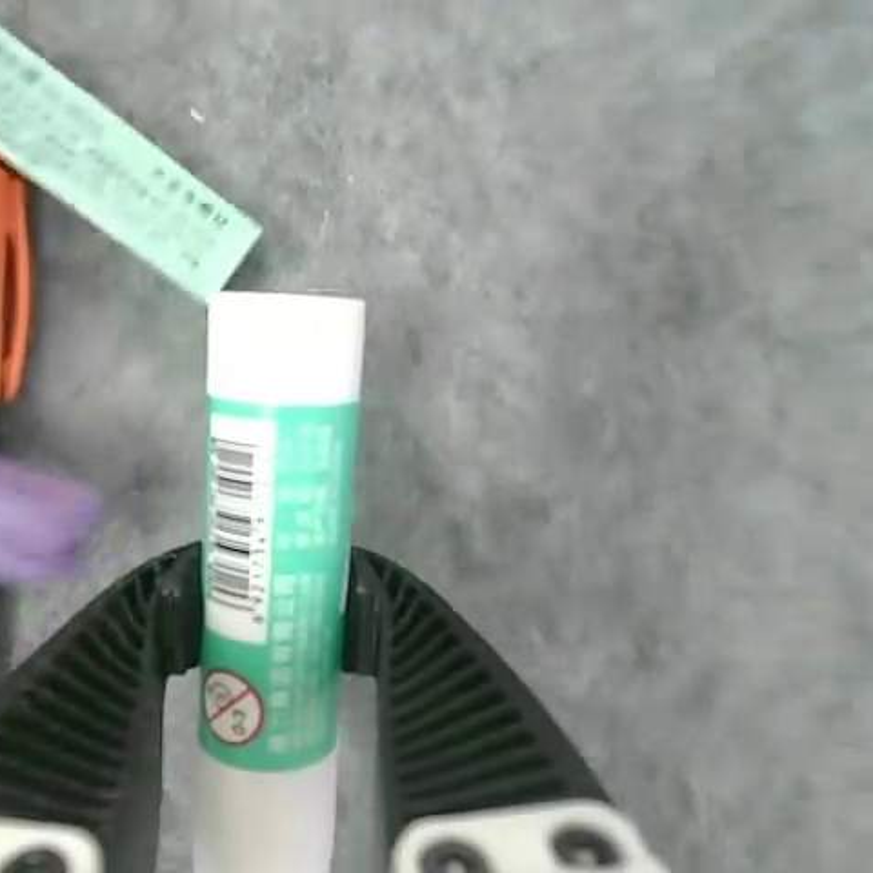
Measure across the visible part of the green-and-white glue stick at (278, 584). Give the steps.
Physical span ≈ 2.0 cm
Endpoints: (205, 582), (347, 586)
Span in the image = √((347 - 205)² + (586 - 582)²) = 142 px
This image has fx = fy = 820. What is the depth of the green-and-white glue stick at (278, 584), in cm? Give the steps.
Distance = focal length · physical span / span in the image = 820 · 2.0 / 142 = 11.5 cm
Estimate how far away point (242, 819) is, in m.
0.12
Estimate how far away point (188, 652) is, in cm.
11.5
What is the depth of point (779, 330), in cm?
17.6
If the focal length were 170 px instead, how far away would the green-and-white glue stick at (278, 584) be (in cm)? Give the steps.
Distance = focal length · physical span / span in the image = 170 · 2.0 / 142 = 2.4 cm
